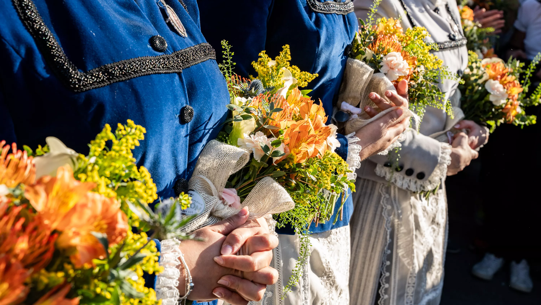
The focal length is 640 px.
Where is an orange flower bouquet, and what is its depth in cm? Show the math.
Pixel: (285, 145)
Edge pixels: (224, 41), (300, 273)
Apparent size = sqrt((300 - 224)^2 + (273 - 41)^2) = 244 px
Real size: about 31.1 cm
Depth = focal length * real size / apparent size = 640 * 31.1 / 244 = 81.6 cm
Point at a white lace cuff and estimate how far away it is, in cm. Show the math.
Pixel: (416, 182)
Edge pixels: (379, 176), (450, 163)
Apparent size = sqrt((450 - 379)^2 + (176 - 163)^2) = 72 px
Real size: about 13.6 cm
Depth = focal length * real size / apparent size = 640 * 13.6 / 72 = 120.9 cm
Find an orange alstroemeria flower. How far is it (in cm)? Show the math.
Pixel: (77, 215)
Edge pixels: (38, 180), (111, 244)
Apparent size = sqrt((111 - 38)^2 + (244 - 180)^2) = 97 px
Real size: about 7.4 cm
Depth = focal length * real size / apparent size = 640 * 7.4 / 97 = 48.8 cm
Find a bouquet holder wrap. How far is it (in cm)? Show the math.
Pixel: (216, 183)
Edge pixels: (192, 174), (292, 207)
Apparent size = sqrt((292 - 192)^2 + (207 - 174)^2) = 105 px
Real size: about 12.5 cm
Depth = focal length * real size / apparent size = 640 * 12.5 / 105 = 76.2 cm
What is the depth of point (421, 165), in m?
1.188
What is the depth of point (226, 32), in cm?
91.0
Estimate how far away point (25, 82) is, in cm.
61.2
